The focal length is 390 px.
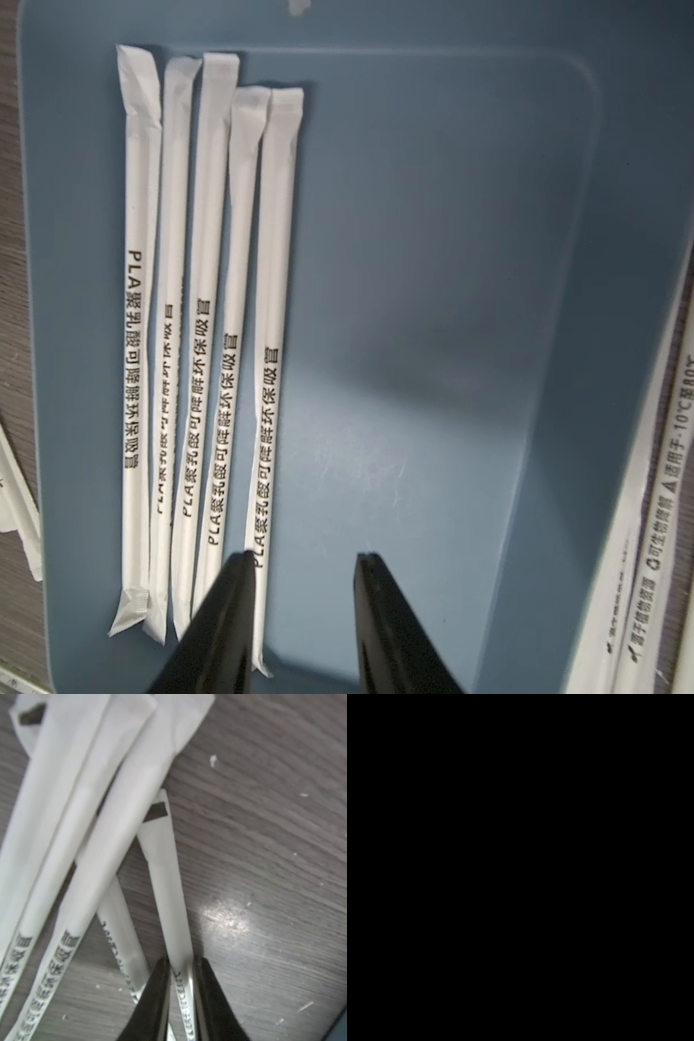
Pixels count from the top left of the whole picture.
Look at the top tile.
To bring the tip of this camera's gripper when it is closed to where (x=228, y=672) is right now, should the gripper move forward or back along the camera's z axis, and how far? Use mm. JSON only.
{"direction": "back", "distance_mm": 20}

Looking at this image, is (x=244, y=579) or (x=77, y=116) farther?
(x=77, y=116)

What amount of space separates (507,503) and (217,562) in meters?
0.124

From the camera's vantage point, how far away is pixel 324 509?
16.2cm

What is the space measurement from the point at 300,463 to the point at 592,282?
0.120 m

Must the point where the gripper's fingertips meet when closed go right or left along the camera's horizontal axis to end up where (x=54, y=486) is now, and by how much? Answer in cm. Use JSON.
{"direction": "left", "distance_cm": 10.1}

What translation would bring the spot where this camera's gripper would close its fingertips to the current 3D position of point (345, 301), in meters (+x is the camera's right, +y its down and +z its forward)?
(0.006, -0.067, 0.051)

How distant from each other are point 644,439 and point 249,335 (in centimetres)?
14.5

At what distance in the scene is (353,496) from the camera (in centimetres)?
16.0

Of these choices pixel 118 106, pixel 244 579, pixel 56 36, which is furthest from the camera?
pixel 118 106

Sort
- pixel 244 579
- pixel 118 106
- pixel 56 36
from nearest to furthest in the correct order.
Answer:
pixel 244 579
pixel 56 36
pixel 118 106

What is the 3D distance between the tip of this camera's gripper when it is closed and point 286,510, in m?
0.072

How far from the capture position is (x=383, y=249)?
14.1 cm

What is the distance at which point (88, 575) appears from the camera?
6.06 inches

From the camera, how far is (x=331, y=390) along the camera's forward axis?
0.499ft

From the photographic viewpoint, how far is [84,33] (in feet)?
0.371

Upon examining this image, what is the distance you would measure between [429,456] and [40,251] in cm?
15.2

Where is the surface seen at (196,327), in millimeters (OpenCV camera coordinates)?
(-61, -7, 150)

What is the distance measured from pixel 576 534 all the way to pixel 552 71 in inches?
5.42

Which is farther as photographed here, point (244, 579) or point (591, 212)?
point (591, 212)

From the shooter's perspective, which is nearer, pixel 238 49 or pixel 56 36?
pixel 56 36

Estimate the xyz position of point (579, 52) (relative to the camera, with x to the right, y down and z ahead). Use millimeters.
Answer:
(67, -81, 120)

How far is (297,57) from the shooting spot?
131 mm

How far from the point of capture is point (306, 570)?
0.549 ft

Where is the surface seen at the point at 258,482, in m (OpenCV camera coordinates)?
(-0.037, 0.052, 0.157)

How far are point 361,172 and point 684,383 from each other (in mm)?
126

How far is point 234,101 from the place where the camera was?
13.5cm
